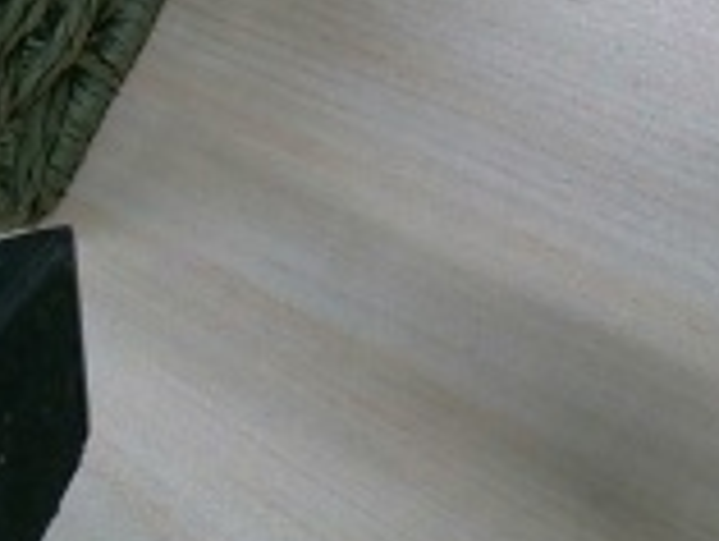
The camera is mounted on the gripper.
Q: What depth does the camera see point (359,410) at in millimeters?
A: Estimated at 159 millimeters.
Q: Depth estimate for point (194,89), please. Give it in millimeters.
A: It's 173 millimeters away.
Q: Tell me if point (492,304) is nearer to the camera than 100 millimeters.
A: no
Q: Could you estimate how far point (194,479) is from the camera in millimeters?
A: About 164 millimeters from the camera.
